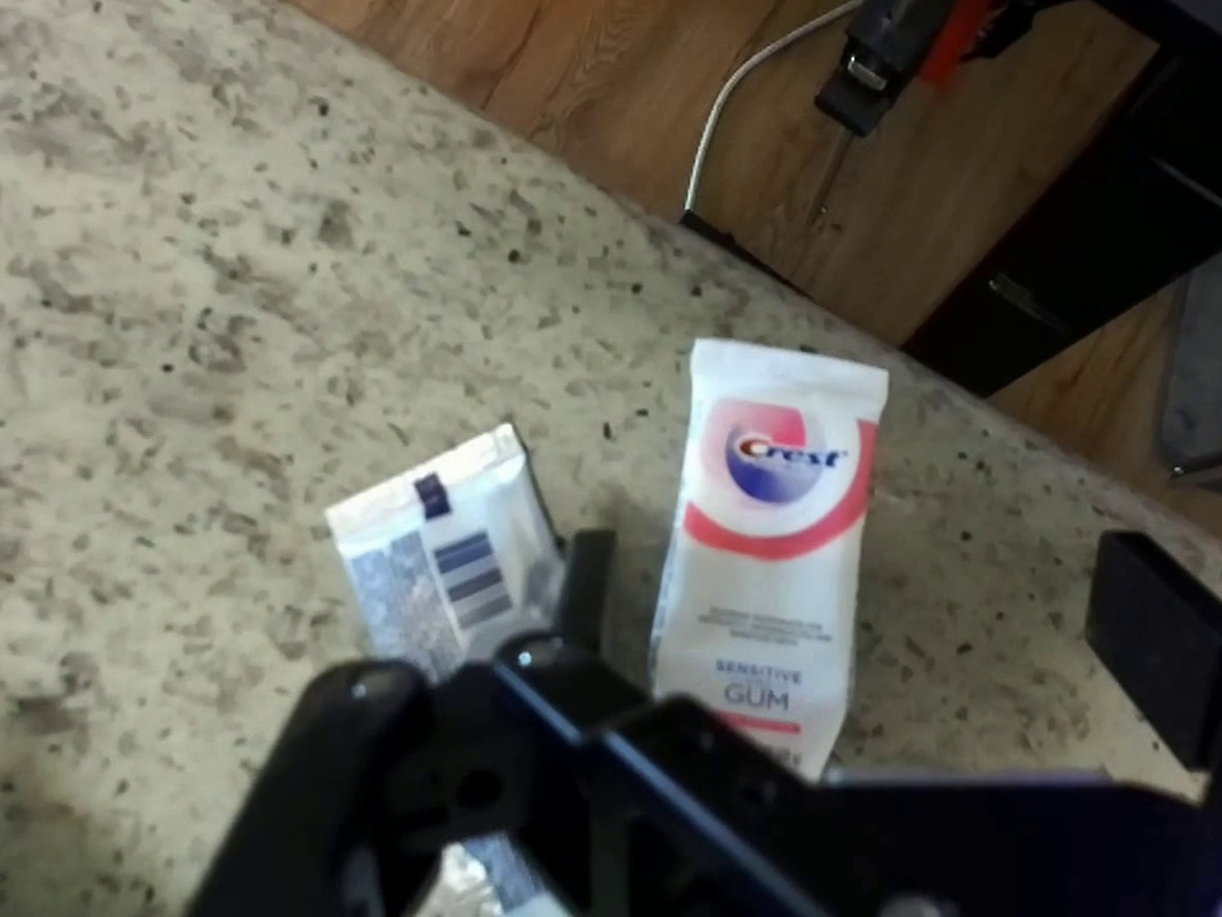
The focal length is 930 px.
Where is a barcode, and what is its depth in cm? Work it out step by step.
Location: (470, 571)
Opposite edges: (457, 540), (487, 620)
Size in pixels = sqrt((487 - 457)**2 + (620 - 540)**2) = 85 px
Physical size ~ 1.5 cm
Depth = focal length * physical size / size in pixels = 930 * 1.5 / 85 = 16.4 cm
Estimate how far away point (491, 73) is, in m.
1.061
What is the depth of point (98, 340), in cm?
17.4
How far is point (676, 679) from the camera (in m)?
0.162
